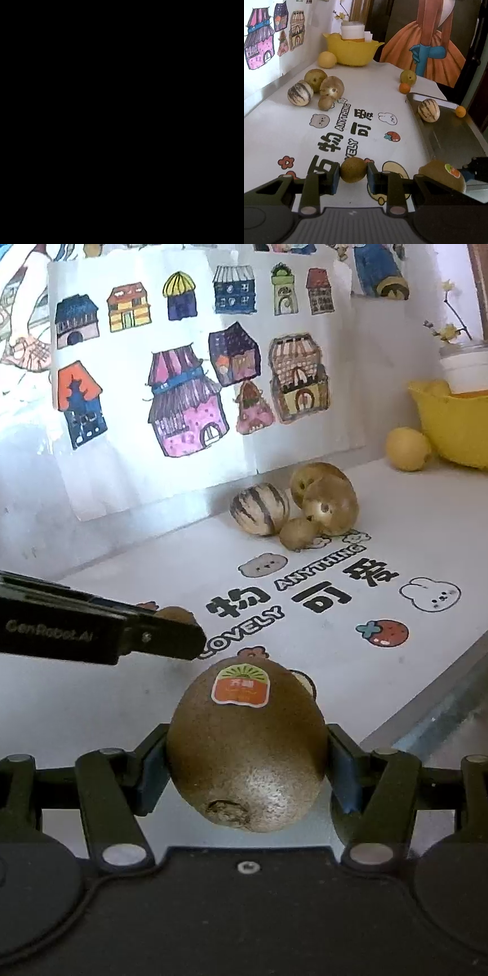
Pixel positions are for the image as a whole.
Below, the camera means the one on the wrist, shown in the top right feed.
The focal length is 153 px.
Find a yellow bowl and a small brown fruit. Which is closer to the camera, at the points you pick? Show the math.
Yellow bowl: pixel (351, 50), depth ≈ 44.0 cm
Small brown fruit: pixel (353, 169), depth ≈ 14.1 cm
Depths: 14.1 < 44.0
Closer: small brown fruit
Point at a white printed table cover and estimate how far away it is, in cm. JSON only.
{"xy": [273, 135], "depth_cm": 21.0}
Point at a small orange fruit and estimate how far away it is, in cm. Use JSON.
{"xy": [460, 111], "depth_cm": 34.0}
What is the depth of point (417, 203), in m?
0.077
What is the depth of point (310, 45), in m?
0.403
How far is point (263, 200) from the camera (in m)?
0.060
